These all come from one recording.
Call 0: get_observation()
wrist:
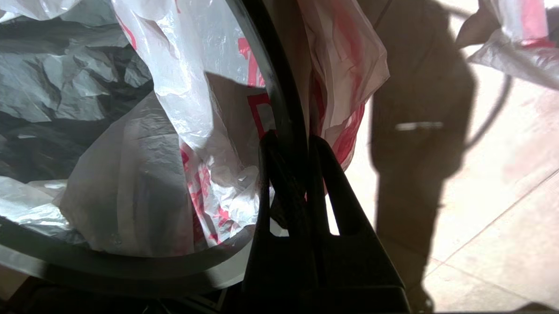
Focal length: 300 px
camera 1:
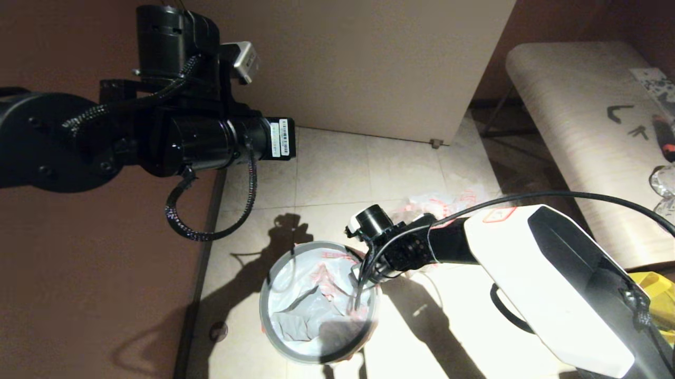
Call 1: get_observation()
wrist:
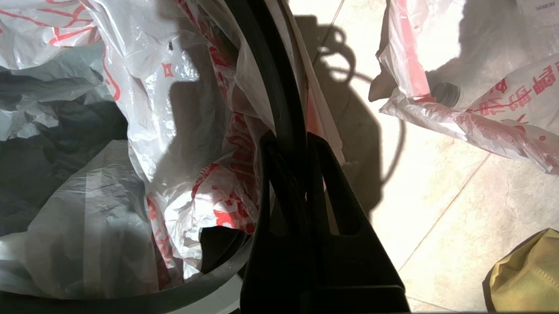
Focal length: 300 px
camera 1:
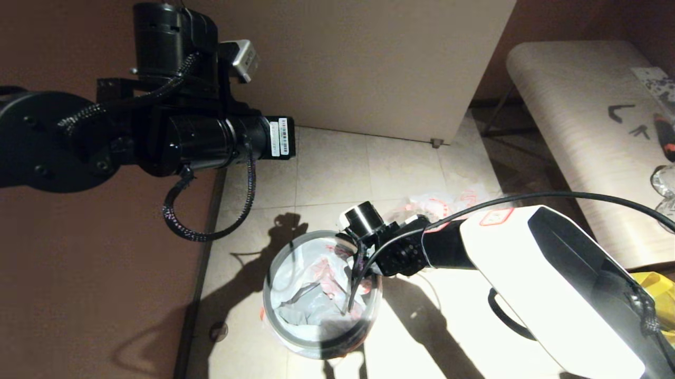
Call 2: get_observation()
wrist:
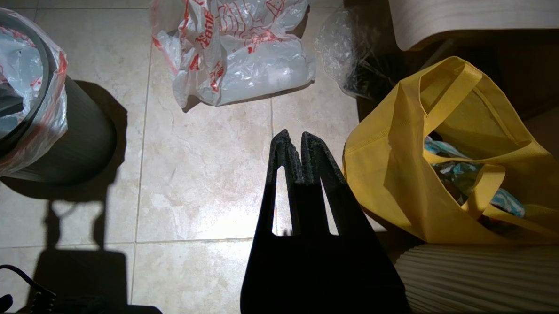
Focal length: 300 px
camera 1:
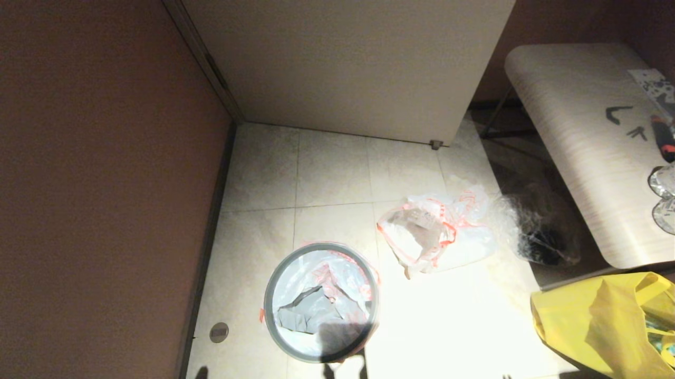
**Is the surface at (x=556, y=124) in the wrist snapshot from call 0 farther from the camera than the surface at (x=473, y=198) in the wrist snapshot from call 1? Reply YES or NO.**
NO

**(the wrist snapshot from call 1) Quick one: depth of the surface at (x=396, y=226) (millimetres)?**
500 mm

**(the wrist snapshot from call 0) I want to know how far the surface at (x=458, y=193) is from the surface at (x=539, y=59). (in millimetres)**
253 mm

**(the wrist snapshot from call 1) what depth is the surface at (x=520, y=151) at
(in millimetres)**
227 mm

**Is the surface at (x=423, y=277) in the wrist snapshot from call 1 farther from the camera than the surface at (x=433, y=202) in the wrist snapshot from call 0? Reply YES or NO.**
YES

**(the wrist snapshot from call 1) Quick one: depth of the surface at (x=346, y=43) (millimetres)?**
374 mm

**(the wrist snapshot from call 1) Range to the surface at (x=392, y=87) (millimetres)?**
399 mm

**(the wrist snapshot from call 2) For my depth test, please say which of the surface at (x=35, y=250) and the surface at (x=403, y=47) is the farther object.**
the surface at (x=35, y=250)

